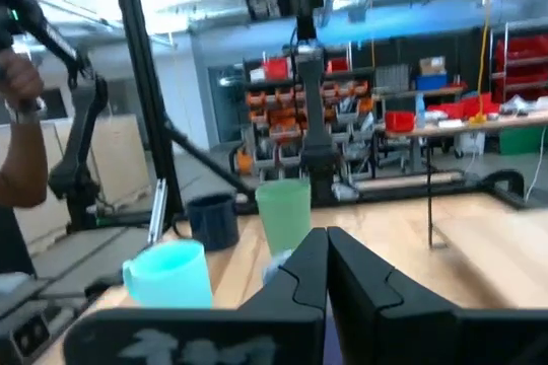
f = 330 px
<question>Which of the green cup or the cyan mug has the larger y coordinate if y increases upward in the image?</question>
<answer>the green cup</answer>
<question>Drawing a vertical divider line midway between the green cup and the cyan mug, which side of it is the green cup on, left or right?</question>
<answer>right</answer>
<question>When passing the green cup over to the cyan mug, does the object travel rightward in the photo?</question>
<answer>no</answer>
